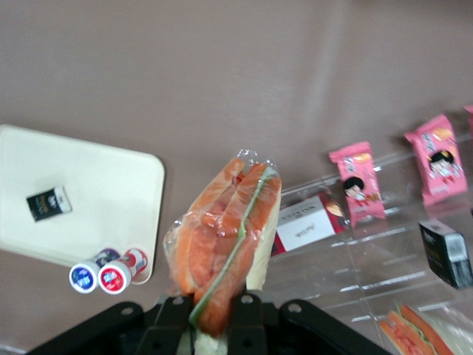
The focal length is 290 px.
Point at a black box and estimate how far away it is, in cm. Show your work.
Position in the image: (444, 244)
Edge pixels: (439, 221), (455, 288)
Size in the image = √((455 − 439)² + (288 − 221)²) = 69 px
Real size ≈ 8.3 cm
Distance = focal length × real size ÷ size in the image = 290 × 8.3 ÷ 69 = 34.9 cm
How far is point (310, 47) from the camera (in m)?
0.47
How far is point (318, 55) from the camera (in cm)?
47.0
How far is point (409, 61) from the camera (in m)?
0.45
